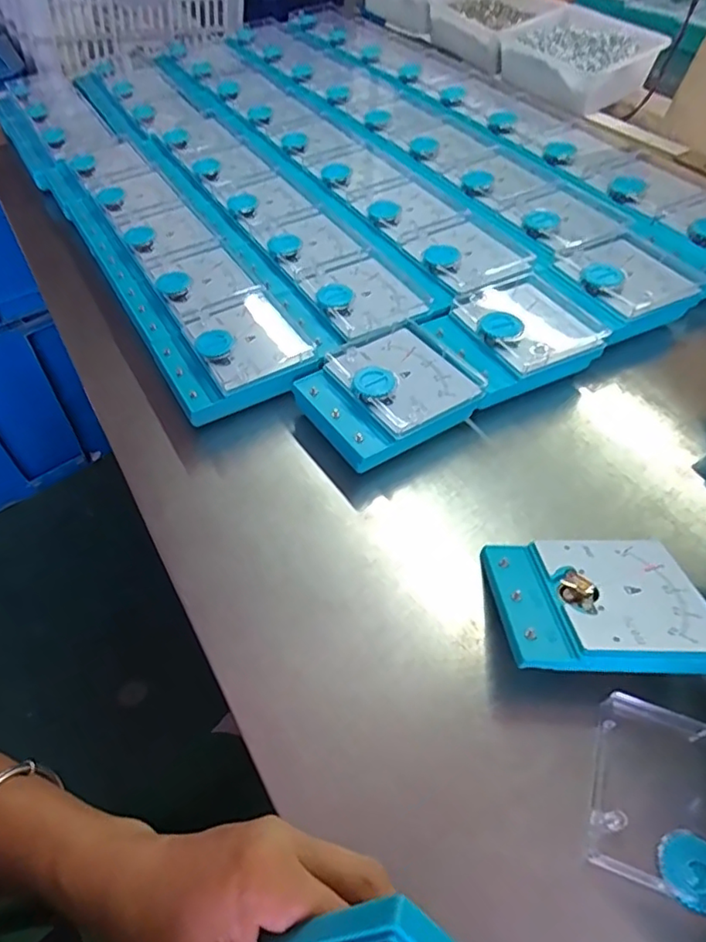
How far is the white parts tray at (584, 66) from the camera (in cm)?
71.4
